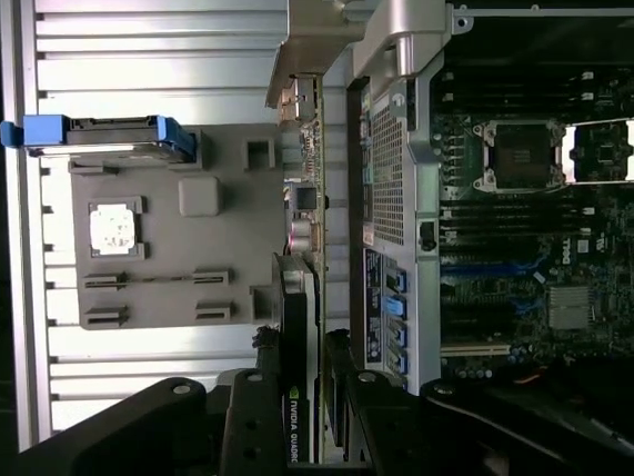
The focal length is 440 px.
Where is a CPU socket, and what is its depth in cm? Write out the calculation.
Position in the image: (521, 148)
Edge pixels: (483, 156), (561, 156)
Span in the image = 561 - 483 = 78 px
Actual span ~ 8.2 cm
Depth = focal length * actual span / span in the image = 440 * 8.2 / 78 = 46.3 cm
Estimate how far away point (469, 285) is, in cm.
45.5
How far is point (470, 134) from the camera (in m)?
0.448
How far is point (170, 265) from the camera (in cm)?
46.1
